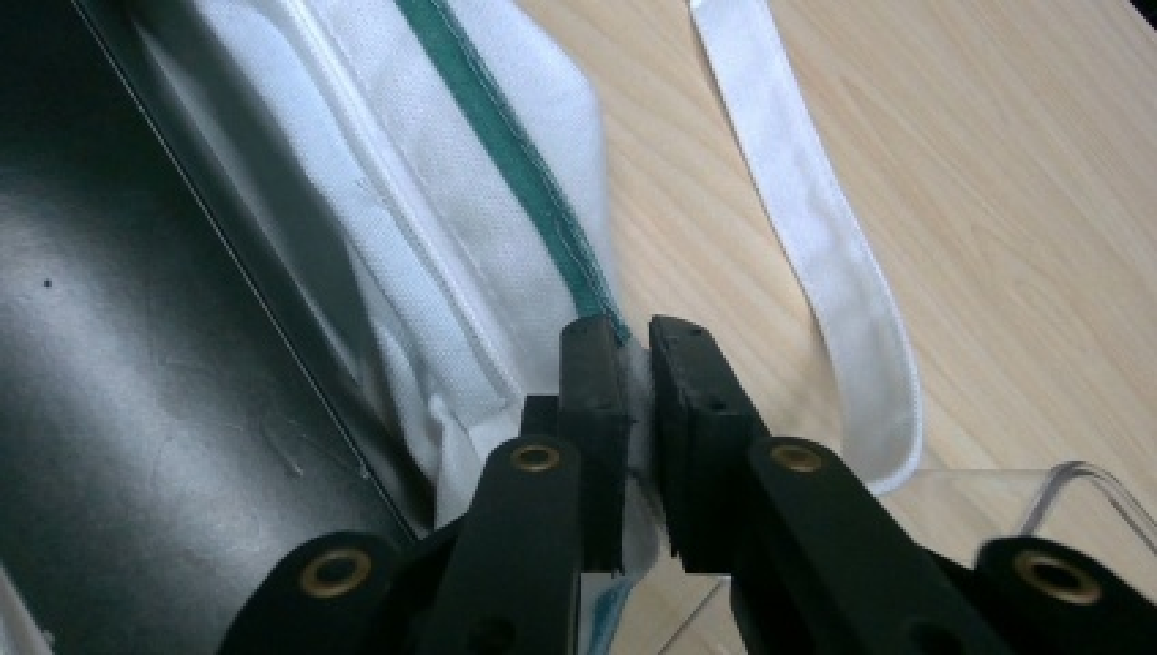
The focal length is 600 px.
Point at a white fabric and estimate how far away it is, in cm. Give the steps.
Location: (806, 203)
Opposite edges: (784, 247), (856, 222)
Apparent size = sqrt((856 - 784)**2 + (247 - 222)**2) = 76 px
Real size ~ 2.6 cm
Depth = focal length * real size / apparent size = 600 * 2.6 / 76 = 20.5 cm
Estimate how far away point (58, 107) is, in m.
0.097
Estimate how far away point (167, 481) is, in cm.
8.9
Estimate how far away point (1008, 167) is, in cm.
23.3
